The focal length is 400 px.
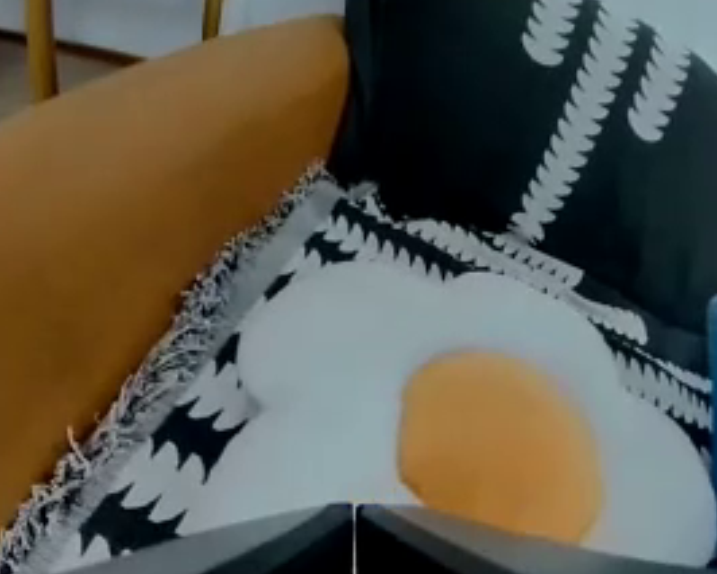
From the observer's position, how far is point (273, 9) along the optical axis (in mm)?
469

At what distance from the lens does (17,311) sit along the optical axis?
5.61 inches

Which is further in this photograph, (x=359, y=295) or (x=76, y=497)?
(x=359, y=295)

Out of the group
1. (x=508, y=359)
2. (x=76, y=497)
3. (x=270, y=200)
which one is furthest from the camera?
(x=270, y=200)

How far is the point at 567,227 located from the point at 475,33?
23.3 centimetres

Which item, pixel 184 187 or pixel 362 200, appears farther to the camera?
pixel 362 200

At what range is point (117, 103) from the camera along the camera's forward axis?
0.631ft

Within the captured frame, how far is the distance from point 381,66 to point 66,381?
0.397 metres

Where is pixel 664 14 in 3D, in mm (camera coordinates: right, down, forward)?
(335, -304, 344)

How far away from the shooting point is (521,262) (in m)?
0.445

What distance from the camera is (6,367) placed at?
140mm

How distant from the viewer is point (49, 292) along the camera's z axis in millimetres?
157

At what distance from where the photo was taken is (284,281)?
31.6 centimetres

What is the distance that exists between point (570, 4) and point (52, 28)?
45.7 cm

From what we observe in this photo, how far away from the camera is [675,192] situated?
1.249 ft

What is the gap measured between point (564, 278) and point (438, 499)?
0.350 m

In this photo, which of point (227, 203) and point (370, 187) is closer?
point (227, 203)

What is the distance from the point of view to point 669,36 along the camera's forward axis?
34.8 centimetres

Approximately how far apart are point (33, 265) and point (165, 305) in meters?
0.104

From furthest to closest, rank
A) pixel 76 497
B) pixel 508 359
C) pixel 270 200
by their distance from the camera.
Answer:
pixel 270 200 > pixel 508 359 > pixel 76 497

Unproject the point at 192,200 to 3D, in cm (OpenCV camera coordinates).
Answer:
(-10.3, -5.5, 24.3)

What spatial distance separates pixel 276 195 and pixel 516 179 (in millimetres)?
259

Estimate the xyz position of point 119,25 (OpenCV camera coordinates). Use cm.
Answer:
(-34.1, -38.3, 48.7)
